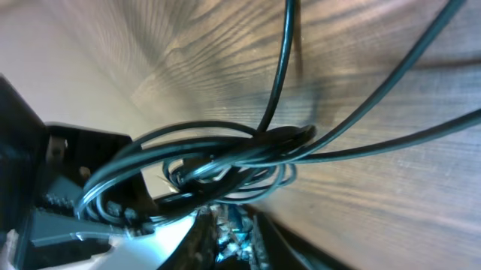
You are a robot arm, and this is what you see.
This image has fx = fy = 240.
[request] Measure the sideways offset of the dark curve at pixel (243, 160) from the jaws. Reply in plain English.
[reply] The left/right displacement of the dark curve at pixel (243, 160) relative to the tool tip is 2 mm right.
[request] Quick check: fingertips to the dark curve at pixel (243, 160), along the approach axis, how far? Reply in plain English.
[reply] The approach-axis offset between the TCP and the dark curve at pixel (243, 160) is 34 mm.
